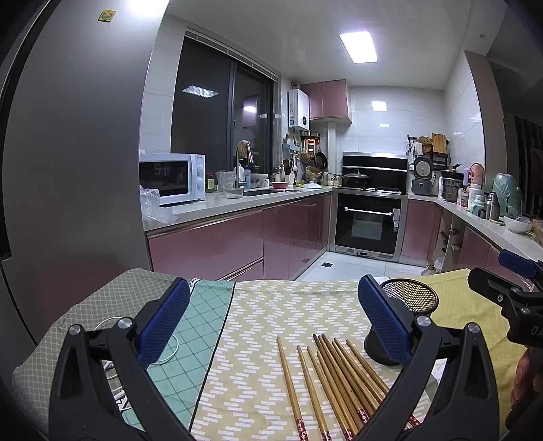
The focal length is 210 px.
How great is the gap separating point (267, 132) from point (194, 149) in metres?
1.175

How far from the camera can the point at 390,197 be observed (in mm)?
2023

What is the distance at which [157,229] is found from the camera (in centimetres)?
68.9

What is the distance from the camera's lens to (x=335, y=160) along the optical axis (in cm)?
276.4

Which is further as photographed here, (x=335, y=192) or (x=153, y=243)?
(x=335, y=192)

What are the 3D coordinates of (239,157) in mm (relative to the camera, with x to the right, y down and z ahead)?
(-280, -508, 1659)

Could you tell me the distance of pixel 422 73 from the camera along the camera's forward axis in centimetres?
156.4

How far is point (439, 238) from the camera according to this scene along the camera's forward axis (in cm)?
151.9

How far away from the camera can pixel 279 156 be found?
2.439 metres

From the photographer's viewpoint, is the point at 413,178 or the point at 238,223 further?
the point at 413,178

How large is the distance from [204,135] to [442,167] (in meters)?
2.732

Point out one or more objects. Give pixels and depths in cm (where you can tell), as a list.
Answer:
- patterned tablecloth (271, 315): 33.2 cm
- mesh cup (417, 295)

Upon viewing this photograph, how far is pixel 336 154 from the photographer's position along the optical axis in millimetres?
2757

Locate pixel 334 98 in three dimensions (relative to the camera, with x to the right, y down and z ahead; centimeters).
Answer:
(82.2, -161.5, 237.9)

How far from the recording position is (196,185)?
1040 mm

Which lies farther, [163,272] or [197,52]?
[197,52]

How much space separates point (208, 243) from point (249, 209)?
1.105 ft

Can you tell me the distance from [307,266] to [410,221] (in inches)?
48.57
